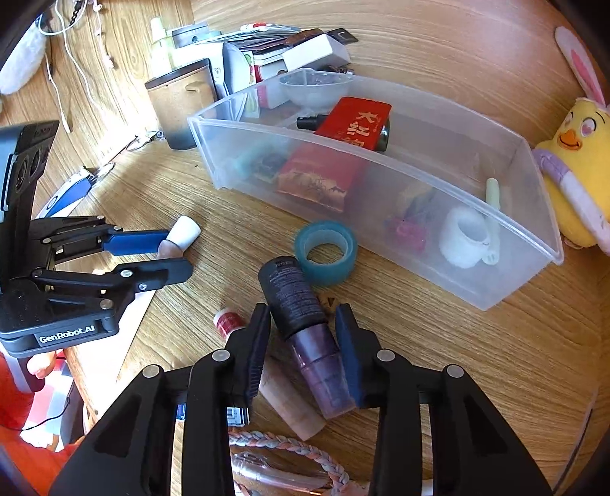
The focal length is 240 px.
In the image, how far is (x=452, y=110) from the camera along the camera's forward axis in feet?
0.513

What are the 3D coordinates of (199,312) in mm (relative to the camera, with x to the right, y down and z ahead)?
(-66, 38, 140)

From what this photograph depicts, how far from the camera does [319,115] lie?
20.8 centimetres

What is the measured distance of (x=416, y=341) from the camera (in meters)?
0.117

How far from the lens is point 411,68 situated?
224 millimetres

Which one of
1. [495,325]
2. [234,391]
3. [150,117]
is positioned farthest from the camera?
[150,117]

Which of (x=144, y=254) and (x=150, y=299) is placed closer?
(x=150, y=299)

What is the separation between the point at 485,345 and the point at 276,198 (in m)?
0.183

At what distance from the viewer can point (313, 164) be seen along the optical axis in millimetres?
122

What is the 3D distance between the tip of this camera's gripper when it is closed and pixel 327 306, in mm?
17

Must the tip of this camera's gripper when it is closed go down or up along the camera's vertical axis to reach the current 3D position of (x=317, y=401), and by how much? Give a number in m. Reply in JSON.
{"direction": "down", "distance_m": 0.034}

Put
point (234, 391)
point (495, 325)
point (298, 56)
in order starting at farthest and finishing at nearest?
point (298, 56)
point (495, 325)
point (234, 391)

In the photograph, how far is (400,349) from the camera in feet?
0.382

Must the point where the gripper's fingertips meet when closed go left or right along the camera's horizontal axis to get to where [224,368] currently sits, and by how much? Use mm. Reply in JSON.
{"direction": "left", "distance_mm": 27}

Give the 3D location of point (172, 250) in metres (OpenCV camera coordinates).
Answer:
(-0.094, -0.002, 0.155)

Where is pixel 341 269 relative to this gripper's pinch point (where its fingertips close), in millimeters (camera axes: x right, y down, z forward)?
(23, -27, 6)

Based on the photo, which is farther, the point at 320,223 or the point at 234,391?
the point at 320,223

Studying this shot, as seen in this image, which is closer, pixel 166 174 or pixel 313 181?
pixel 313 181

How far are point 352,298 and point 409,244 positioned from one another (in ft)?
0.153

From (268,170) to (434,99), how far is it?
6.80 inches

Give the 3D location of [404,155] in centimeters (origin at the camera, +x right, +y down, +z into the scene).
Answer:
(11.0, -10.3, 21.7)

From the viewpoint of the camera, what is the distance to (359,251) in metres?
0.157

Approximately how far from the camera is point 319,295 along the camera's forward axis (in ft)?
0.462

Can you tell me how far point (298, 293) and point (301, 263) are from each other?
29 mm

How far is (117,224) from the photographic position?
20.3cm

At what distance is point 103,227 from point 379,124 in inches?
9.44

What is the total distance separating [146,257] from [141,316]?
53mm
